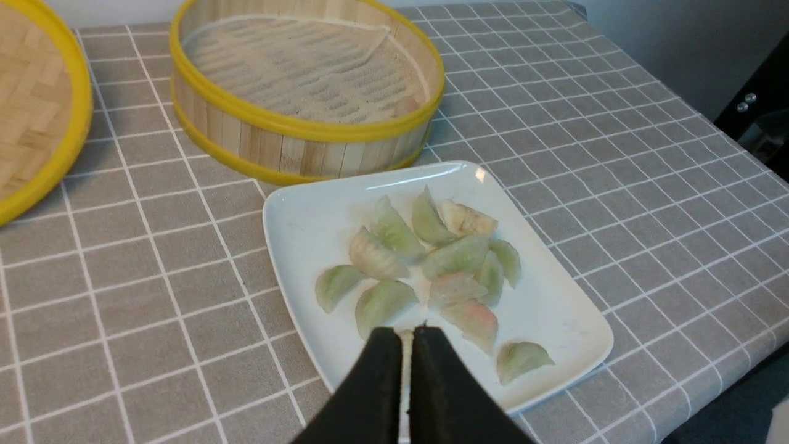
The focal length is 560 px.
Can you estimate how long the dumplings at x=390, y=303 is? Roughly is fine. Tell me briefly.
0.05 m.
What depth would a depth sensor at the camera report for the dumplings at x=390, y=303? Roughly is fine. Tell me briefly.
About 0.41 m.
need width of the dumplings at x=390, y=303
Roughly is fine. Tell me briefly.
Best guess: 0.03 m.
